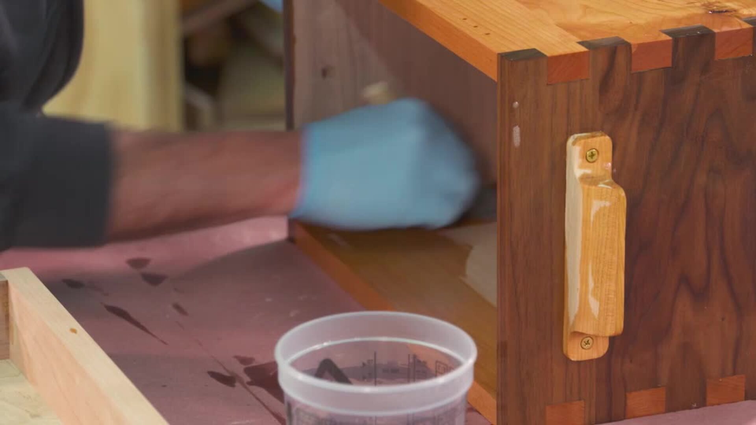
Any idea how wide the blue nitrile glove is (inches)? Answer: 3.5 in.
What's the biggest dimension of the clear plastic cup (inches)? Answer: 4.6 in.
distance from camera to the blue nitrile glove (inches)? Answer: 49.0 in.
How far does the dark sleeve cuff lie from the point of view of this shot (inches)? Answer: 44.9 in.
